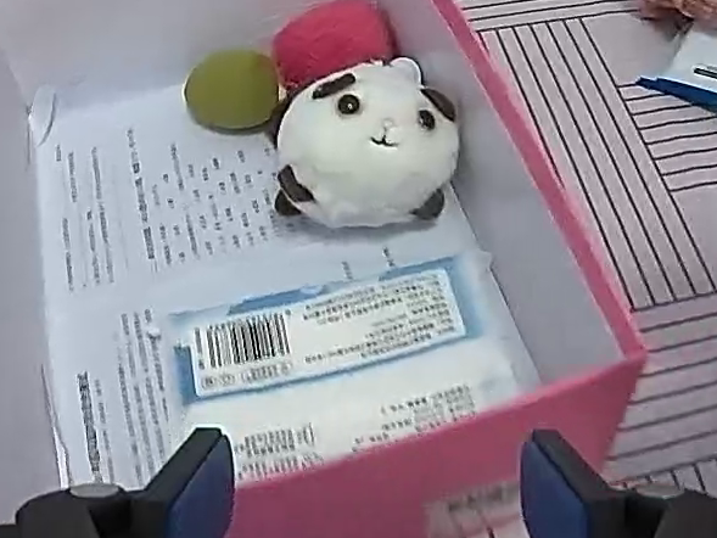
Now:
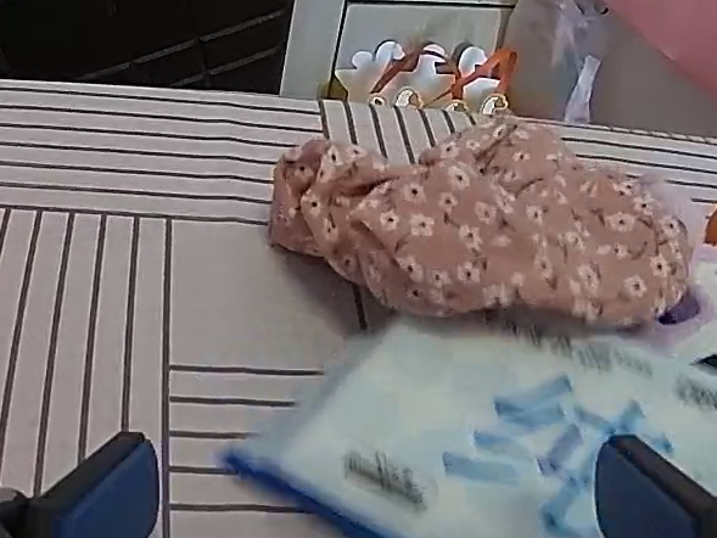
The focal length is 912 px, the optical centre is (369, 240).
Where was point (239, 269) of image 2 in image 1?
[627, 36]
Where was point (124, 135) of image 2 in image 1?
out of view
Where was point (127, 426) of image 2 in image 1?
[611, 115]
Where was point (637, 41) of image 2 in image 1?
out of view
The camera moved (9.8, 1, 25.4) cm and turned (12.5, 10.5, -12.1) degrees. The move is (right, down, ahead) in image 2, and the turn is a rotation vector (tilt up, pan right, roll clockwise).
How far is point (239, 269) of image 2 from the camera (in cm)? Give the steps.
Match in image 1: (627, 36)
Lens distortion: too large to triangulate
Estimated depth ≈ 26.4 cm
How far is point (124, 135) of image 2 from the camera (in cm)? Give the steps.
Match in image 1: out of view, so can't triangulate
Estimated depth ≈ 30.0 cm
